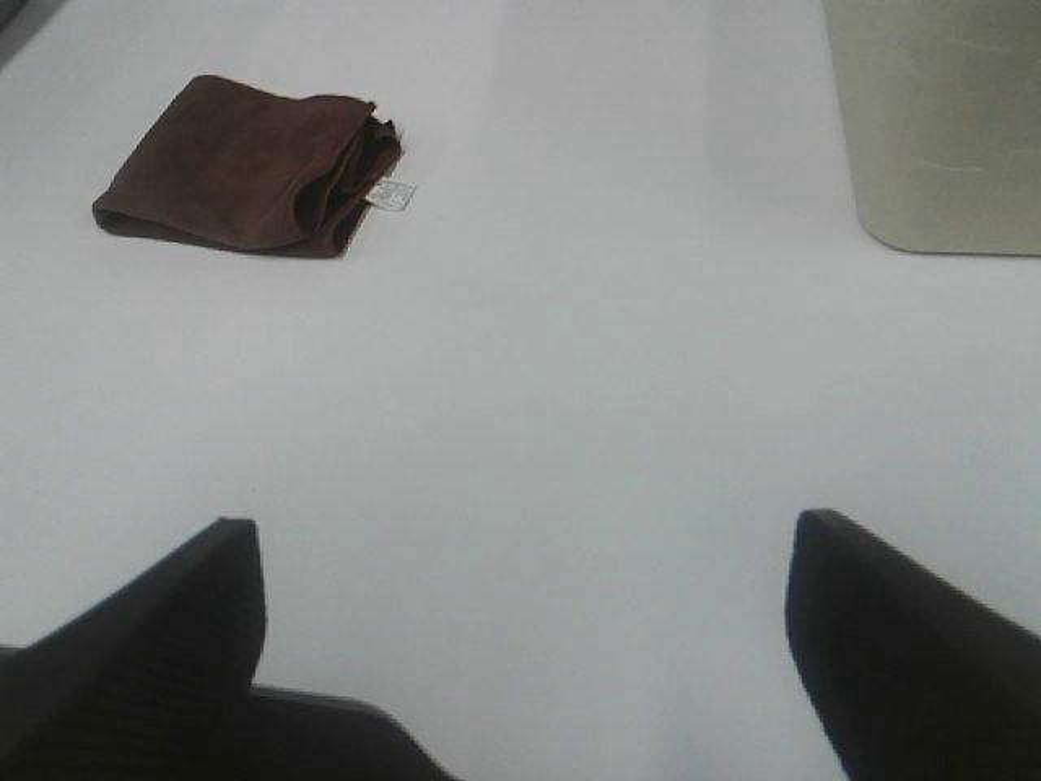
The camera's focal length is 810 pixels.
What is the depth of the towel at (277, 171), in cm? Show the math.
Actual size: about 18.7 cm
Edge pixels: (133, 151), (412, 190)
Apparent size = sqrt((412 - 133)^2 + (190 - 151)^2) = 282 px
Depth = focal length * actual size / apparent size = 810 * 18.7 / 282 = 53.7 cm
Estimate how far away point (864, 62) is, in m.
0.457
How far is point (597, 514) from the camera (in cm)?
37.4
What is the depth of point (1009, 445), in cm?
37.5
